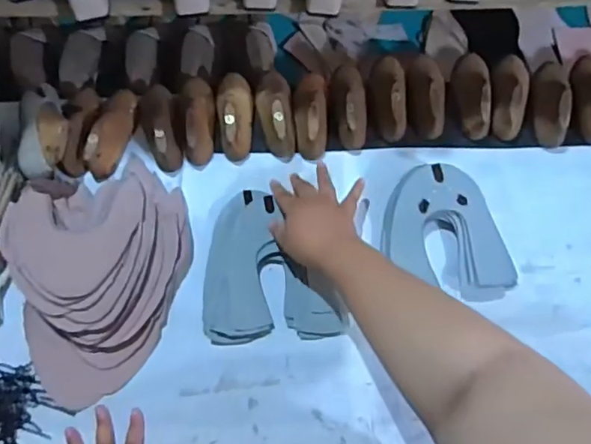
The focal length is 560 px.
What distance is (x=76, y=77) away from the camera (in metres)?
0.902

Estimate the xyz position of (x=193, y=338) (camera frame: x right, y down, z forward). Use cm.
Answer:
(-12.8, 14.6, 70.2)

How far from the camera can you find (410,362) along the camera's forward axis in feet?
1.603

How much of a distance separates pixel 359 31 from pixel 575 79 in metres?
0.400

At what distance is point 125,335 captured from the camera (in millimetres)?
682

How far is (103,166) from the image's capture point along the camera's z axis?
0.769 metres

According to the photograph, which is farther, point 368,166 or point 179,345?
point 368,166

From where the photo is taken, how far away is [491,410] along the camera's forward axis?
1.266ft

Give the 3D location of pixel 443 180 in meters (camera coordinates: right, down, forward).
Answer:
(0.192, -0.054, 0.728)

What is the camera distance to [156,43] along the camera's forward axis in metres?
0.942

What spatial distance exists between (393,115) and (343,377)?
350 mm

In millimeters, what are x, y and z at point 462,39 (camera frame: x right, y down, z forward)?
(302, -330, 1019)

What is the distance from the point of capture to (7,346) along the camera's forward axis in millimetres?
712

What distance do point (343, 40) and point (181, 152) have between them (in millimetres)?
422

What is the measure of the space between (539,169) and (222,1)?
0.493 meters

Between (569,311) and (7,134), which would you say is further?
(7,134)

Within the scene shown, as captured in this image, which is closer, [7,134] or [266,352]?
[266,352]

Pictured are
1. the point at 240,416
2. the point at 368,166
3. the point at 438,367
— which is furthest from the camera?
the point at 368,166

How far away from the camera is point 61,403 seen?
67.5 centimetres

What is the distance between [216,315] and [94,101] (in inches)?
14.57

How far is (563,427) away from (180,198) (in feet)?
1.803

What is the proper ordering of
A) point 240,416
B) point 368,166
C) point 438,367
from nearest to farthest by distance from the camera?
point 438,367, point 240,416, point 368,166

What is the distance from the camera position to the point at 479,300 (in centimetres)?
70.8
